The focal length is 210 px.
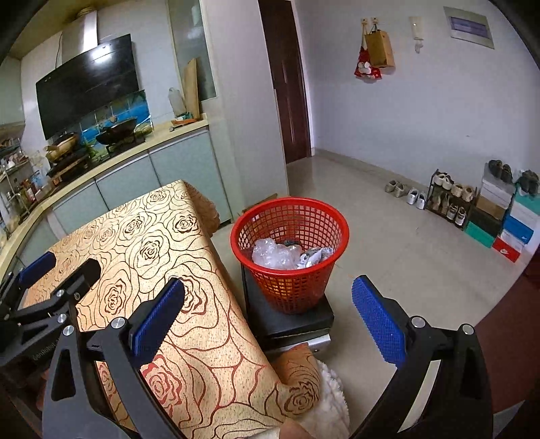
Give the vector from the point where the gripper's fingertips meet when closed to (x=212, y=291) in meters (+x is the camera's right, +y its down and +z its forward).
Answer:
(-0.077, 0.059, 0.136)

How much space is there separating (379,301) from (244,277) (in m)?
0.459

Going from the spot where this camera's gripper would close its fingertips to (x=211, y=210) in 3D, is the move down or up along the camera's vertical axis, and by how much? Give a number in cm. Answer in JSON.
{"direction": "up", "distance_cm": 7.7}

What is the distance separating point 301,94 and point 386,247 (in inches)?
72.99

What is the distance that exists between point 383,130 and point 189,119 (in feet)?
5.330

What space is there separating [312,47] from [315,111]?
31.21 inches

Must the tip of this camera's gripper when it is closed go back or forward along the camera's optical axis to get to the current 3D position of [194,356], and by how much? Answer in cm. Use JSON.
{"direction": "forward", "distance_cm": 6.2}

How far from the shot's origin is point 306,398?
0.572ft

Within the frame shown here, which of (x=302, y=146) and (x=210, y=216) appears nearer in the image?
(x=210, y=216)

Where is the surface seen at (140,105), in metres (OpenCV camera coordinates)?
(-0.990, -0.902, 1.202)

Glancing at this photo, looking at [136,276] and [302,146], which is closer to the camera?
[136,276]

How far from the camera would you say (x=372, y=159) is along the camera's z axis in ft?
6.039

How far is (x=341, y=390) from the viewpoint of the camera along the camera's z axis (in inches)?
9.85

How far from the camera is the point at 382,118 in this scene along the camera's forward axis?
1500 millimetres

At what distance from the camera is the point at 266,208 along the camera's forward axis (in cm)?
43.6

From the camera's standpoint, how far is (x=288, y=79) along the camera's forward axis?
1.834 m

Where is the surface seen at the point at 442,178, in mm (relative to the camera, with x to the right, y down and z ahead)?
(1301, -323, 1119)

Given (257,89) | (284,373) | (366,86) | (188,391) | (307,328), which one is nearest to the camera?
(188,391)

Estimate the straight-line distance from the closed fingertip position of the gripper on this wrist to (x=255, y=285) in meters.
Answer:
0.381

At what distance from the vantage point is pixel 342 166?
2.080 metres

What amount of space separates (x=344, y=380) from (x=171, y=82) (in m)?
2.127

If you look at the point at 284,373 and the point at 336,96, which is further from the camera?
the point at 336,96

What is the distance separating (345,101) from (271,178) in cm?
131.5

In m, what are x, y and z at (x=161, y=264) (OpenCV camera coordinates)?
(-0.186, 0.075, 0.321)

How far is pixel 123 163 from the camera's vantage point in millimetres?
916

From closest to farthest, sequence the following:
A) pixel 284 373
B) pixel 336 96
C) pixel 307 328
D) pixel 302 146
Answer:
pixel 284 373 → pixel 307 328 → pixel 336 96 → pixel 302 146

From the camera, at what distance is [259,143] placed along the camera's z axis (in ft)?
3.489
